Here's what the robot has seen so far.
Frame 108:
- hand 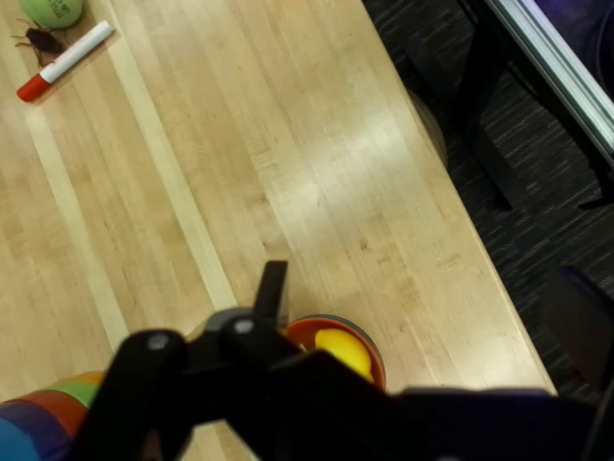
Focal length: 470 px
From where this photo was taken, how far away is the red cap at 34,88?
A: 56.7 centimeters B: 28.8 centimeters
A
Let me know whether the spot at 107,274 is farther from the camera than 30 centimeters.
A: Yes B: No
A
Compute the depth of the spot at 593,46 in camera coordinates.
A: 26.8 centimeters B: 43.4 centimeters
B
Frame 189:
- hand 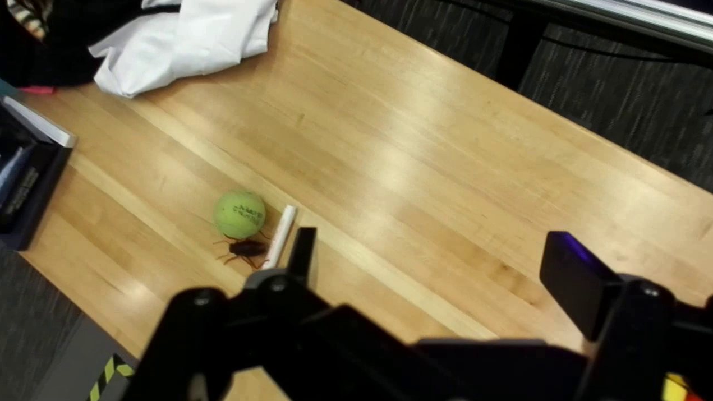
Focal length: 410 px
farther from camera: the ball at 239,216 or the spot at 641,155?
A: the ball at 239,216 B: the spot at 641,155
B
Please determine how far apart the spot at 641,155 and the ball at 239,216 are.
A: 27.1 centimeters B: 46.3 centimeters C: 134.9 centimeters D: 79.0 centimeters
C
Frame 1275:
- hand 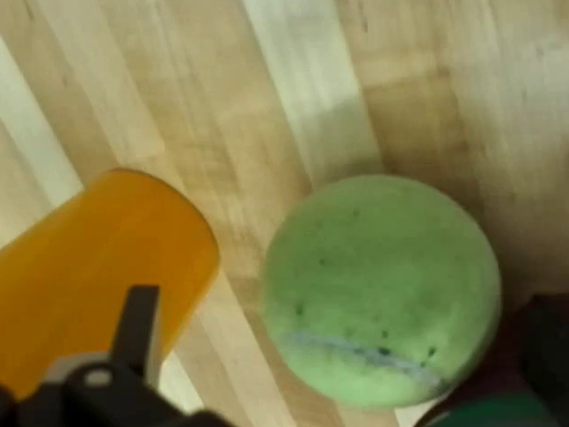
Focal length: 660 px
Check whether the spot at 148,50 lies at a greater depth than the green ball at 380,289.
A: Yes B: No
A
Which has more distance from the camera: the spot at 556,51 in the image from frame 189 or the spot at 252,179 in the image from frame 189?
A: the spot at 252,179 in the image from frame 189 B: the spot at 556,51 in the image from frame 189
B
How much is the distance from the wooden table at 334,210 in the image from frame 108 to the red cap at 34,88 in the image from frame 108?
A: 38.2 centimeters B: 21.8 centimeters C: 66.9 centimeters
A
